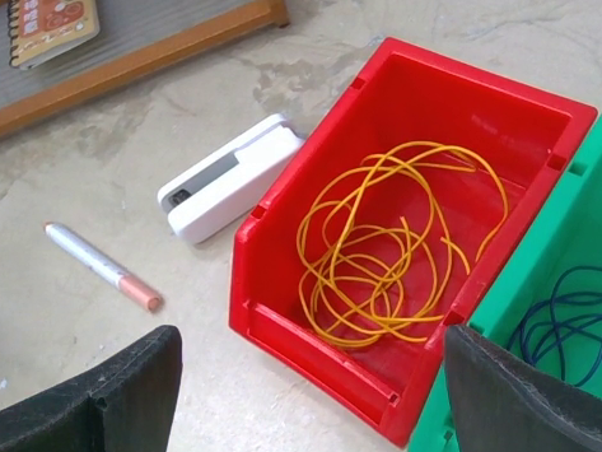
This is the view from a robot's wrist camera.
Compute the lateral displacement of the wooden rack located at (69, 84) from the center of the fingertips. left 19.9 cm
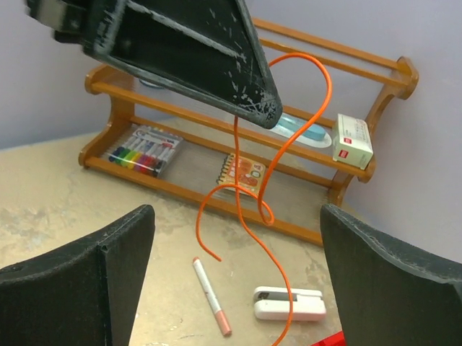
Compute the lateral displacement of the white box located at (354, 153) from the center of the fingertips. right 18.0 cm
